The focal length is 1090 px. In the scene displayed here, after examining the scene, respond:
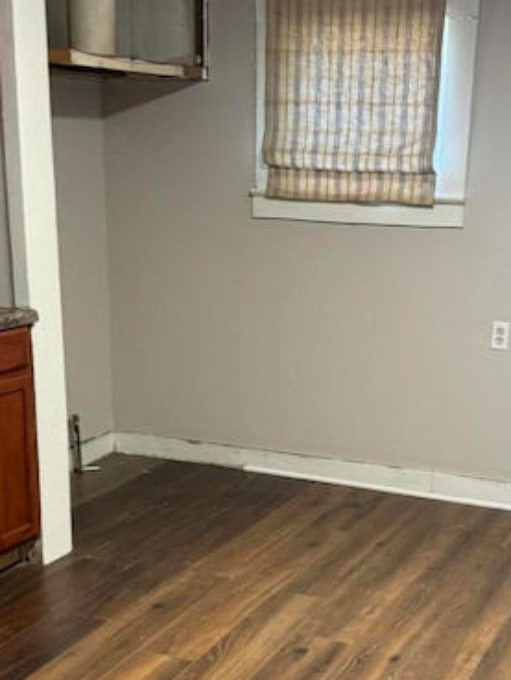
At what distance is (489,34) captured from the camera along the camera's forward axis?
420 centimetres

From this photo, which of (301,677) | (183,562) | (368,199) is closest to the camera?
(301,677)

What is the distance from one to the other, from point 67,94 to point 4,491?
1.89 meters

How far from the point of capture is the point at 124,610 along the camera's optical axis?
3.37m

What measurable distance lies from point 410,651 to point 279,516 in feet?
4.09

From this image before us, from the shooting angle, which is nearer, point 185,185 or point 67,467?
point 67,467

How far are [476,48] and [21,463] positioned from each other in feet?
7.48

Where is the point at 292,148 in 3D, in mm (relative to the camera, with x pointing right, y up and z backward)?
(155, 772, -4566)

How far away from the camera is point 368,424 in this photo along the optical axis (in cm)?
462

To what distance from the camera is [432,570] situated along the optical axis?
371 cm

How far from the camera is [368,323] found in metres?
4.56

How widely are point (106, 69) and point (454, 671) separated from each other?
245 centimetres

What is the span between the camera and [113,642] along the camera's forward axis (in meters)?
3.14

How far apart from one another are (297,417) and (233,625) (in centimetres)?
161

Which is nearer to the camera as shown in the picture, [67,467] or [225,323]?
[67,467]

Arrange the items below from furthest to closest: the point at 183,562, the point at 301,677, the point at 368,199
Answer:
the point at 368,199 → the point at 183,562 → the point at 301,677

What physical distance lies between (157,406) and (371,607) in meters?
1.93

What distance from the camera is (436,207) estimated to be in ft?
14.3

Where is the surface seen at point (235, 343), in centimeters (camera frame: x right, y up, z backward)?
(-9, -2, -483)

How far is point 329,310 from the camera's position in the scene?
463cm

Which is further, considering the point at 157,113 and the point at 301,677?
the point at 157,113

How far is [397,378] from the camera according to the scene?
454cm

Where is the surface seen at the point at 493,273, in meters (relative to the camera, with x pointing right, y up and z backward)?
(0.94, 0.26, -4.30)
